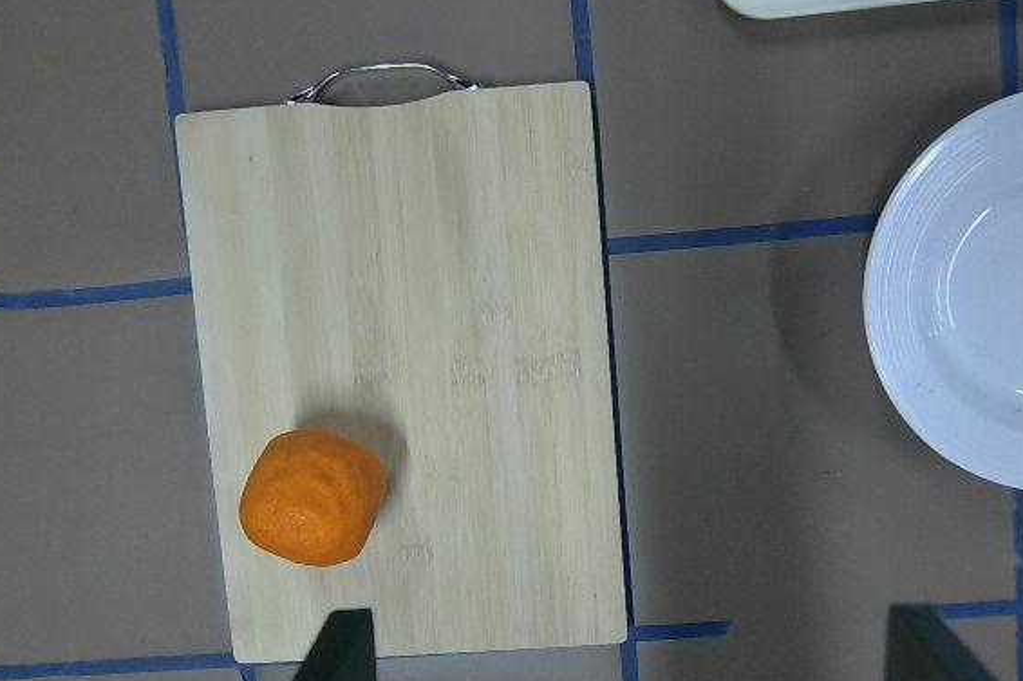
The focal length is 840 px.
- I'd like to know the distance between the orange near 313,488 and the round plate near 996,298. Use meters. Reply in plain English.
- A straight line from the orange near 313,488 to the round plate near 996,298 would be 0.399 meters long.
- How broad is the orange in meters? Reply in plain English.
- The orange is approximately 0.069 meters in width.
